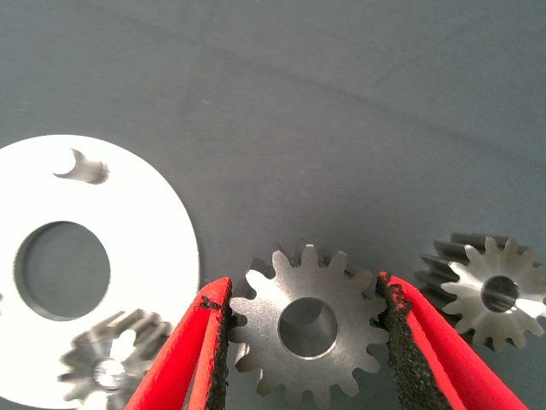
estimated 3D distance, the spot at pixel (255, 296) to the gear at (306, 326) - 2 cm
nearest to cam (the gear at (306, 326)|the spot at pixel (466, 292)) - the gear at (306, 326)
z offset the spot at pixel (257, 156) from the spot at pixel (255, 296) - 9 cm
